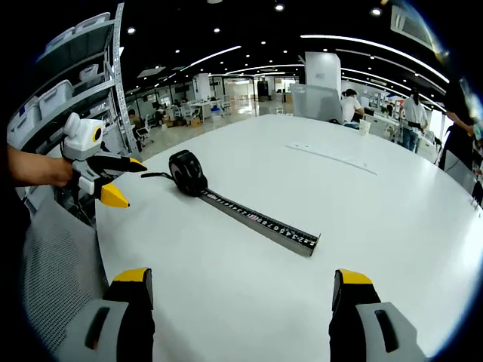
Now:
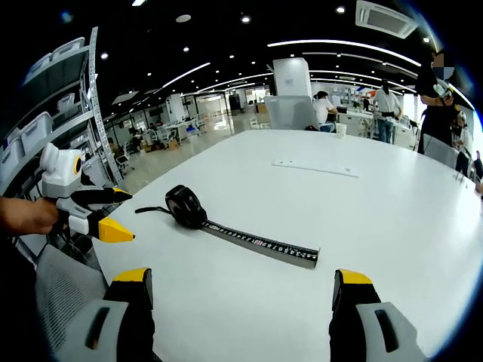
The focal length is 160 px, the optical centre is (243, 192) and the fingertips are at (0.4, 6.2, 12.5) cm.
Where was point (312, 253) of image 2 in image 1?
[310, 239]
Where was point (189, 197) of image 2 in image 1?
[191, 161]
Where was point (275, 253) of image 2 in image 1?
[270, 232]
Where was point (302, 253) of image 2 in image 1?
[299, 236]
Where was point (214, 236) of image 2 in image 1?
[211, 206]
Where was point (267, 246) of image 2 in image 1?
[262, 222]
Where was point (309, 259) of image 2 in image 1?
[305, 245]
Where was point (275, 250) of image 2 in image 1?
[271, 228]
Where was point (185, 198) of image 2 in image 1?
[186, 162]
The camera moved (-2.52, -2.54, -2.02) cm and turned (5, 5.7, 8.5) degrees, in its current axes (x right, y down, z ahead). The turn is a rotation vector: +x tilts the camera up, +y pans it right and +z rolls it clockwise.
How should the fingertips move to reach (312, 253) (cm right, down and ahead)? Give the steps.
Same point in image 1: (310, 239)
Lens distortion: too large to triangulate
Estimated depth ≈ 21.1 cm
Right of the camera ≈ 10.4 cm
Down from the camera ≈ 9.1 cm
Offset = (right, down, depth) - fingertips = (10.4, 9.1, 21.1) - (0.4, 6.2, 12.5) = (10.0, 2.9, 8.6) cm
Would closing now pinch that exact spot? no
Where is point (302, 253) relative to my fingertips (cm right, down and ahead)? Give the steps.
Same point in image 1: (299, 236)
Lens distortion: too large to triangulate
Estimated depth ≈ 21.8 cm
Right of the camera ≈ 8.9 cm
Down from the camera ≈ 9.1 cm
Offset = (right, down, depth) - fingertips = (8.9, 9.1, 21.8) - (0.4, 6.2, 12.5) = (8.5, 2.9, 9.3) cm
Would closing now pinch that exact spot? no
